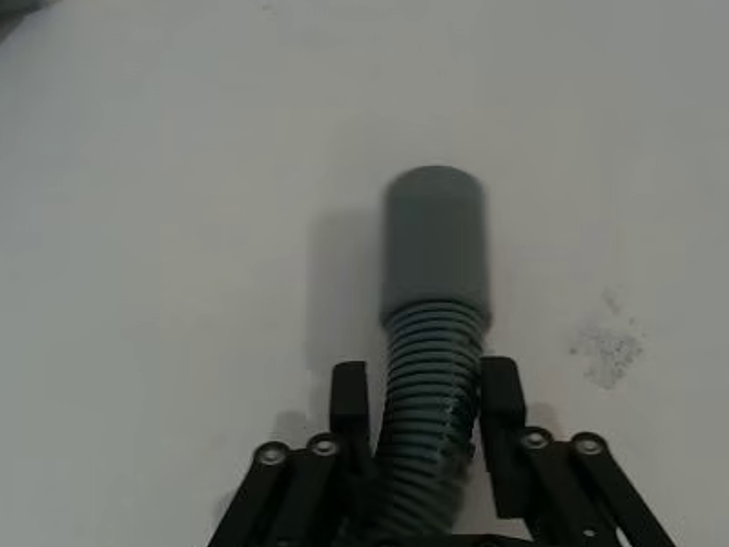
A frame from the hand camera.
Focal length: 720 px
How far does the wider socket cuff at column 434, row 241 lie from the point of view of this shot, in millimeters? 181 mm
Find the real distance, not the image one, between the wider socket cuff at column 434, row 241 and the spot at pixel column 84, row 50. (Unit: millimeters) 124 mm
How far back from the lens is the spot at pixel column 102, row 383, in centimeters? 17.5 cm
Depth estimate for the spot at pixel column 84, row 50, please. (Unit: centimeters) 22.1 cm
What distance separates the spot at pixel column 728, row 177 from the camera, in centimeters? 19.2 cm
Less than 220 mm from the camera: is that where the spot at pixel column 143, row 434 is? yes
